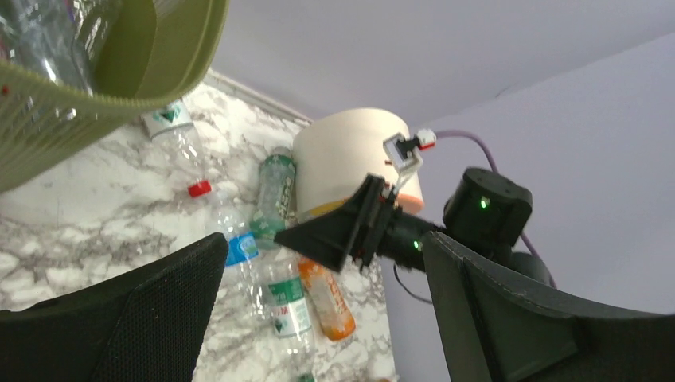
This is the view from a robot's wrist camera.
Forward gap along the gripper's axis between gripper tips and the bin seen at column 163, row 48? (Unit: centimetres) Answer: Approximately 21.1 centimetres.
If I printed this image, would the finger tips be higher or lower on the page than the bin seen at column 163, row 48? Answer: Lower.
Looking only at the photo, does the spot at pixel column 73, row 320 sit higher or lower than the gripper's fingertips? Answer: Lower.
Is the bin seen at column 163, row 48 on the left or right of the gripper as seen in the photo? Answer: Left.
